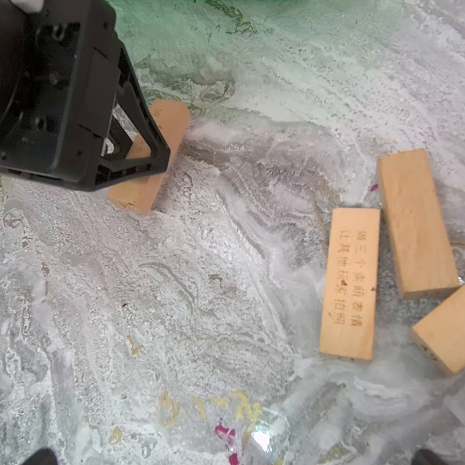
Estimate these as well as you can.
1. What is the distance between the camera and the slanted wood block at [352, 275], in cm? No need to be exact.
Roughly 19 centimeters.
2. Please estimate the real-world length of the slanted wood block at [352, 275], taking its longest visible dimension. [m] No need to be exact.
Roughly 0.07 meters.
